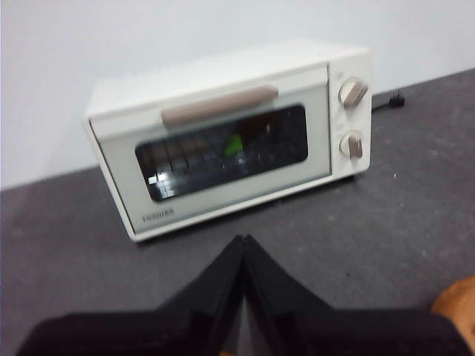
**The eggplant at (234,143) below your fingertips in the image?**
No.

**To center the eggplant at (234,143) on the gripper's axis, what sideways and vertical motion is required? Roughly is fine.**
It's 1 cm left and 4 cm down.

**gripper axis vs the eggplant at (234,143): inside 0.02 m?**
no

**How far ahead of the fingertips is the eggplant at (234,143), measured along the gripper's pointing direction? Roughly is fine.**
34 cm more.

